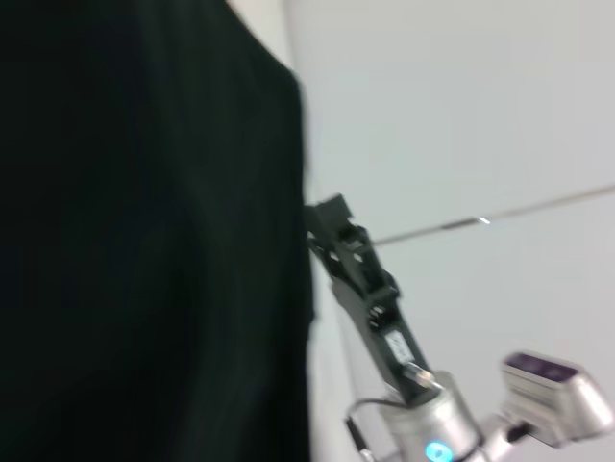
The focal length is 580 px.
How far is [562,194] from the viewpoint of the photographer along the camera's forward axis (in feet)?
2.218

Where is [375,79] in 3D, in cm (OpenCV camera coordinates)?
(9.5, -19.8, 75.2)

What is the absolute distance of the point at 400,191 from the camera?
0.721 meters

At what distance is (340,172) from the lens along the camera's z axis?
742mm

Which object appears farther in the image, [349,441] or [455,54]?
[455,54]

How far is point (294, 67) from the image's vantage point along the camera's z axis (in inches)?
30.73

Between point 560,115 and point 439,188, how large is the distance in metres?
0.159

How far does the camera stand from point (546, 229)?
674mm

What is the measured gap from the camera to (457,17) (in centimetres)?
73.8

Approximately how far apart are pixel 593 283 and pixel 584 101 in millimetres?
211

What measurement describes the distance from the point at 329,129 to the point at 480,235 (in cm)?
23.1

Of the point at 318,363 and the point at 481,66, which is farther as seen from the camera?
the point at 481,66

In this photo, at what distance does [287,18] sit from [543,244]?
1.445 ft

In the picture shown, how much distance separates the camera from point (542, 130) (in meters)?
0.693

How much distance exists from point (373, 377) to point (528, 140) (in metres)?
0.333

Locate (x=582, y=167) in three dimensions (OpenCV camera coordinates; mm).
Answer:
(322, -76, 675)

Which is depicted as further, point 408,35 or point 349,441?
point 408,35

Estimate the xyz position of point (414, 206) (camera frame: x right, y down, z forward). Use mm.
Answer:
(139, -34, 714)

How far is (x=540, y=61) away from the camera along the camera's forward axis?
0.705 metres

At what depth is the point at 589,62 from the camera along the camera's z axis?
691mm

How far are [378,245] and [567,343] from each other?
234 mm
